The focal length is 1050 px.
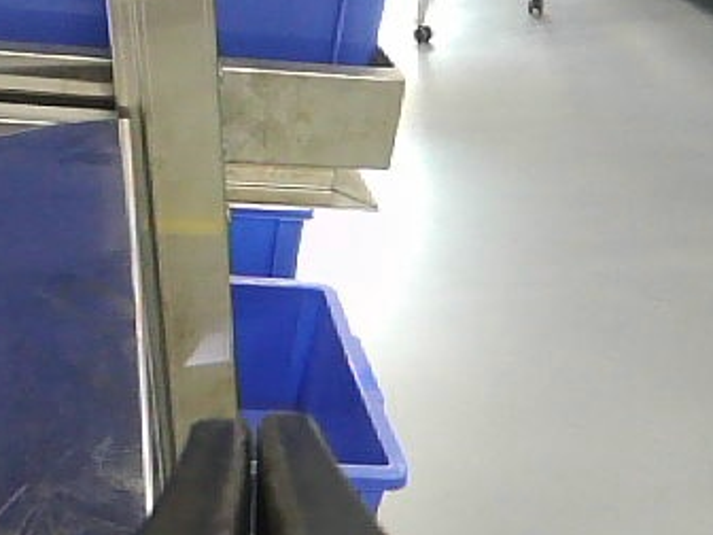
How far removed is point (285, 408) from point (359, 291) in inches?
25.03

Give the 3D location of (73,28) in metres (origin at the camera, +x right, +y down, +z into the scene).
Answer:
(-0.192, -0.162, 0.695)

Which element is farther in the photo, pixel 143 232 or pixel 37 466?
pixel 143 232

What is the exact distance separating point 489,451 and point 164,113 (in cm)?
105.0

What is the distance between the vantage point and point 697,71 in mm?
3027

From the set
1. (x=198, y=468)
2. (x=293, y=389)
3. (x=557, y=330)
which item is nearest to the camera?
(x=198, y=468)

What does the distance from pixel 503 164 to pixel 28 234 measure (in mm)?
2055

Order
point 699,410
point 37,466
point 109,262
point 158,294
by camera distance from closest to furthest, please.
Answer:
1. point 37,466
2. point 109,262
3. point 158,294
4. point 699,410

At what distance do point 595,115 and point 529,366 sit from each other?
1.17 m

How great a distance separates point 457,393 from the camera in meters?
1.69

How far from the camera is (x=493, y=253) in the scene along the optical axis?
2.10 meters

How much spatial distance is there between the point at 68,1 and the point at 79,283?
0.30 metres

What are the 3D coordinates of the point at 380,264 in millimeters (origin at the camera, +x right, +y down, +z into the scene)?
(47, -6, 2048)

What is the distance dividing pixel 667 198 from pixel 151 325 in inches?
79.95

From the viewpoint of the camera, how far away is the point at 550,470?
153.9 centimetres

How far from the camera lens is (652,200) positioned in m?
2.32

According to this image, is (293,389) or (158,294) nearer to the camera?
(158,294)

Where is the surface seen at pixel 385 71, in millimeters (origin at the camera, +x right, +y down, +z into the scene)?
(20, -136, 729)

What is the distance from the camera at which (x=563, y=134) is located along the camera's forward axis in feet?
8.64

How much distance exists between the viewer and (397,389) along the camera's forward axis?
1697 millimetres

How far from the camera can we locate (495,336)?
1837 millimetres

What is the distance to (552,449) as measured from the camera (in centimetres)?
158.1

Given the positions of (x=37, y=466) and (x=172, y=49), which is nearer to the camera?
(x=37, y=466)
